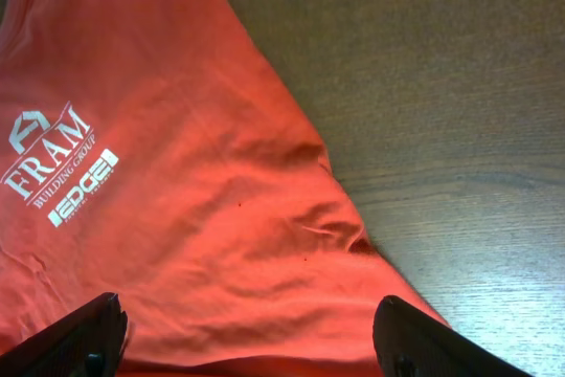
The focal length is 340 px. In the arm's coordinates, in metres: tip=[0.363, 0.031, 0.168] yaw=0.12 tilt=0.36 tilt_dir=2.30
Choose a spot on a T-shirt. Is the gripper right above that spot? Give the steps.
T-shirt: pixel (150, 190)
Going straight down, the gripper lands at: (296, 202)
Offset right in the picture ≈ -0.125 m
Offset up in the picture ≈ 0.005 m
Picture right, in the arm's axes = (cos(yaw), sin(yaw)) = (cos(0.12), sin(0.12)) = (0.993, 0.120)
Picture up, in the arm's axes = (-sin(yaw), cos(yaw)) = (-0.120, 0.993)
Move = offset right · picture right + offset up · picture up = -0.125 · (0.993, 0.120) + 0.005 · (-0.120, 0.993) = (-0.125, -0.010) m
Target = tip + move = (0.363, 0.031) + (-0.125, -0.010) = (0.238, 0.021) m
Length of the move = √((-0.125)² + (-0.010)²) = 0.125 m
Lined up (within 0.02 m)? 0.125 ≥ 0.02, so no
